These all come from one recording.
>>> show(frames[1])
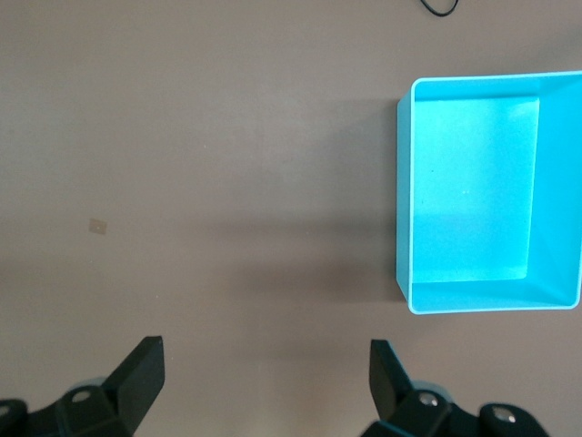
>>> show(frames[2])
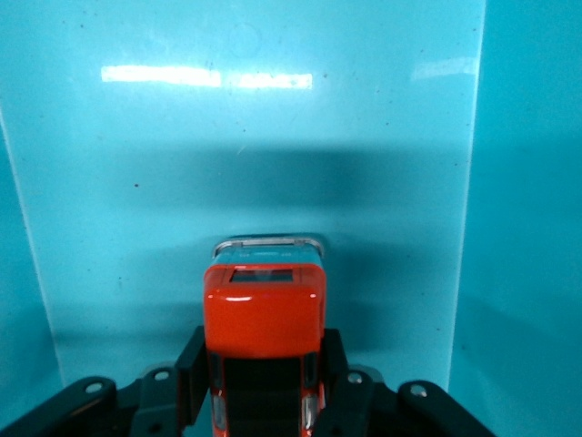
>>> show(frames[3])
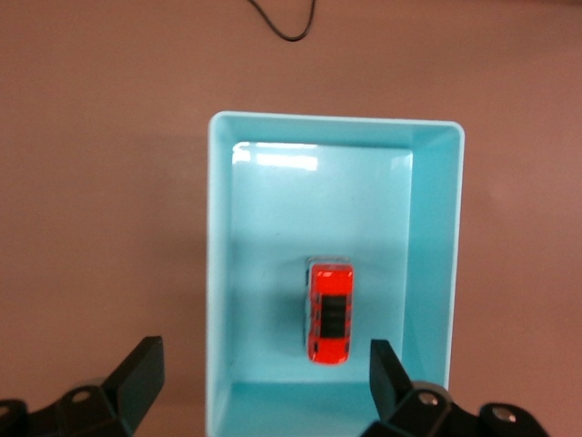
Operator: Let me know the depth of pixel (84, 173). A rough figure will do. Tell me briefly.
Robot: Looks like 409 mm.
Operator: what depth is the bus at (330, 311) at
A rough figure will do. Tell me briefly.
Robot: Its depth is about 379 mm.
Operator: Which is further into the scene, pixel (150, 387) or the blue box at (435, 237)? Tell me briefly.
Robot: Farther: the blue box at (435, 237)
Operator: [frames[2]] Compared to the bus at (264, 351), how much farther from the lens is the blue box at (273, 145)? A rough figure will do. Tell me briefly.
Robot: Roughly 40 mm.
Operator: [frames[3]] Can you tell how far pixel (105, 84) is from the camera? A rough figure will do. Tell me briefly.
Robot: I'd say 405 mm.
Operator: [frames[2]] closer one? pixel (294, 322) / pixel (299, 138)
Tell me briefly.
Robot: Pixel (294, 322) is closer to the camera.
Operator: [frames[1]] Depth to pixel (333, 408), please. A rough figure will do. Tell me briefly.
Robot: It's roughly 637 mm from the lens.
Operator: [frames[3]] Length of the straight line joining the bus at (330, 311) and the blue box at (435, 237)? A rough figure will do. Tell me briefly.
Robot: I'd say 138 mm.
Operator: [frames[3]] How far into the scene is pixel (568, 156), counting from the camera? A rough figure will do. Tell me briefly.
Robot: Estimated at 445 mm.
